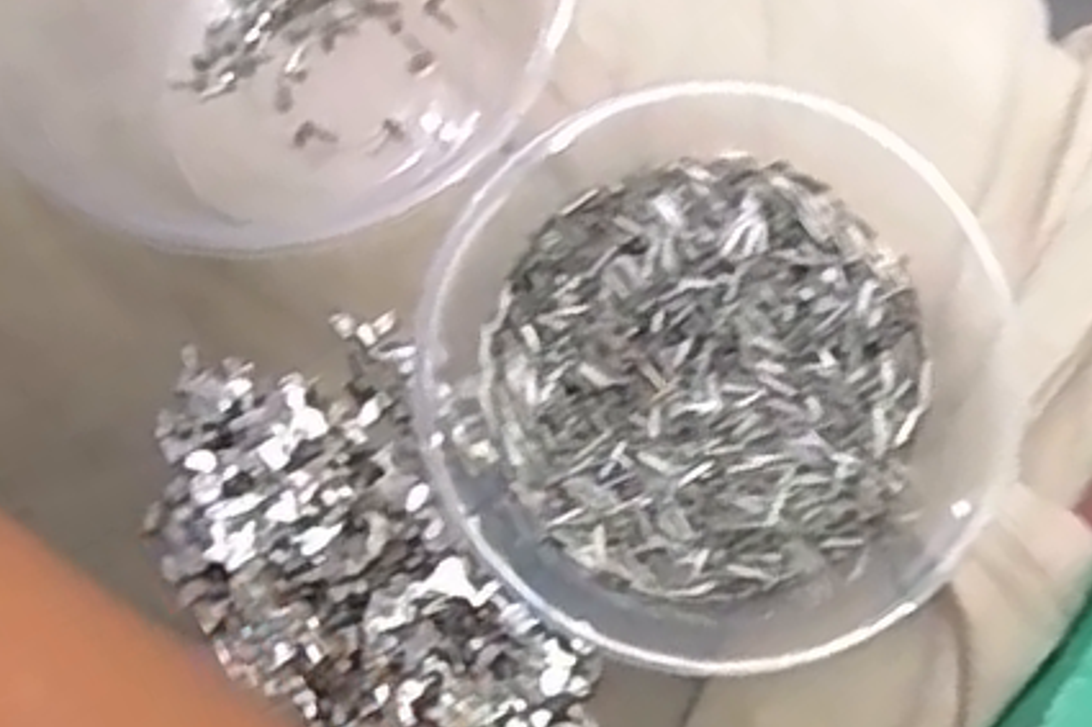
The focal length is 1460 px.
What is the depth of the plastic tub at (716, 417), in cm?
32.5
